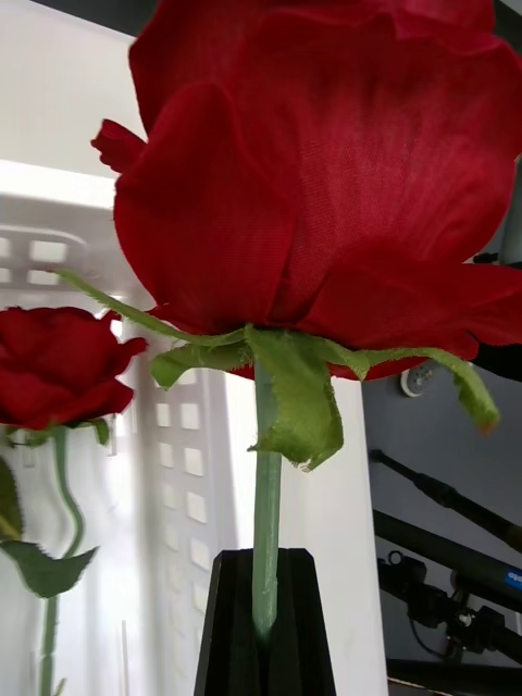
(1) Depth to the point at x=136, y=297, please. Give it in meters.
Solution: ~0.277 meters
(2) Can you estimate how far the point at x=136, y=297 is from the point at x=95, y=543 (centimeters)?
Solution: ~15.5 centimeters
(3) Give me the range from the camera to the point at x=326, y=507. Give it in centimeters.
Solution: ~36.6 centimeters
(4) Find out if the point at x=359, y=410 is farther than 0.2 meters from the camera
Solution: Yep
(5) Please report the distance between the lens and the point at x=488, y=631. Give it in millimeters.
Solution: ~564 millimeters
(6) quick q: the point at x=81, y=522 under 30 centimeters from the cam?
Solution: Yep
